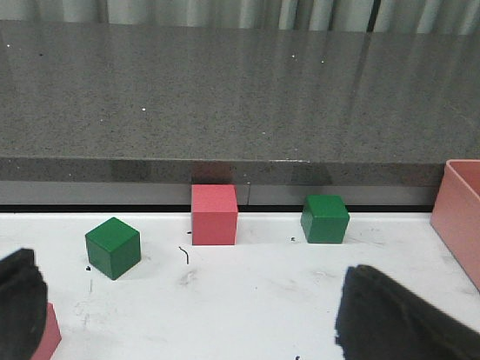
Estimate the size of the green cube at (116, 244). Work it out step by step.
True size ≈ 7.1 cm
Endpoints: (91, 264), (135, 230)
Apparent size = √((135 − 91)² + (264 − 230)²) = 56 px
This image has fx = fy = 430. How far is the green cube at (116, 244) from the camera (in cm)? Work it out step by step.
Distance from the camera = focal length × true size ÷ apparent size = 430 × 7.1 ÷ 56 = 54.5 cm
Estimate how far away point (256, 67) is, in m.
0.880
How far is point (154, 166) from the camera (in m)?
0.585
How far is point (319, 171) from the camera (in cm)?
59.9
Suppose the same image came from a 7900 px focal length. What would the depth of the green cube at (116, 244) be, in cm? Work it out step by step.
Distance from the camera = focal length × true size ÷ apparent size = 7900 × 7.1 ÷ 56 = 1001.6 cm
